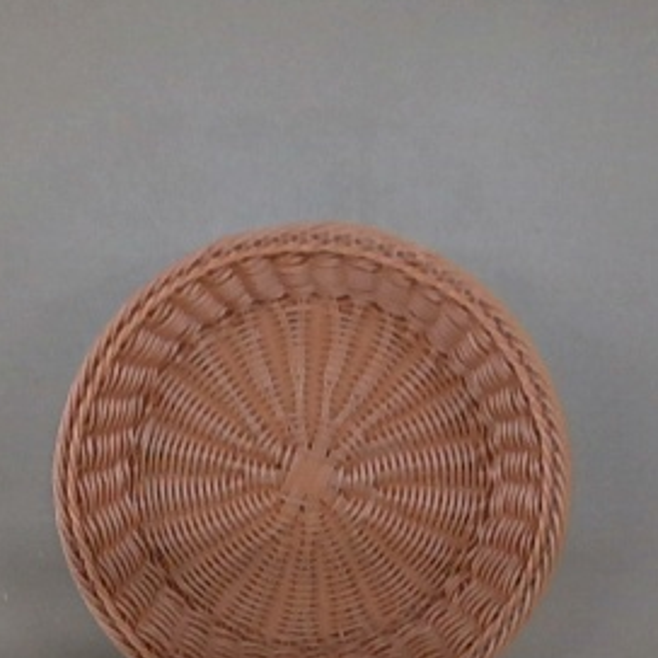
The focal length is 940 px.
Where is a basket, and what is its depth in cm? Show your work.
Location: (313, 441)
Opposite edges: (56, 476), (569, 476)
Size in the image = 569 - 56 = 513 px
Actual size: about 29.0 cm
Depth = focal length * actual size / size in the image = 940 * 29.0 / 513 = 53.1 cm
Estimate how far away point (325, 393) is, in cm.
57.0
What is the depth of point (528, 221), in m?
0.568
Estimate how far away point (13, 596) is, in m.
0.606
